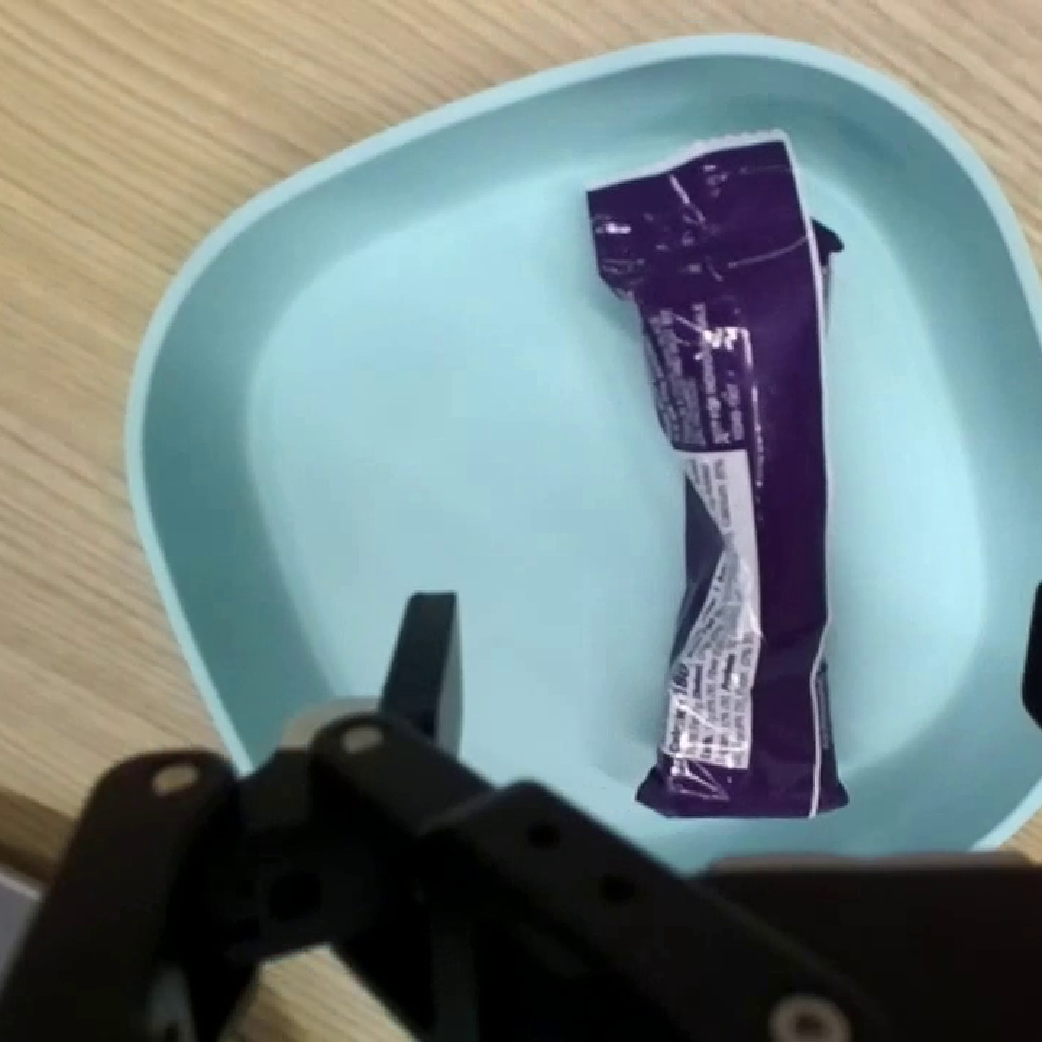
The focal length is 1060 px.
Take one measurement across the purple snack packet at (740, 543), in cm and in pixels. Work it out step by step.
Actual size ≈ 14.3 cm
Opposite edges: (707, 143), (763, 817)
Apparent size = √((763 − 707)² + (817 − 143)²) = 676 px
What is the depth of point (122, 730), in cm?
26.0
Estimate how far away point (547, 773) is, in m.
0.257
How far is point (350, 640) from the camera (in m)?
0.249
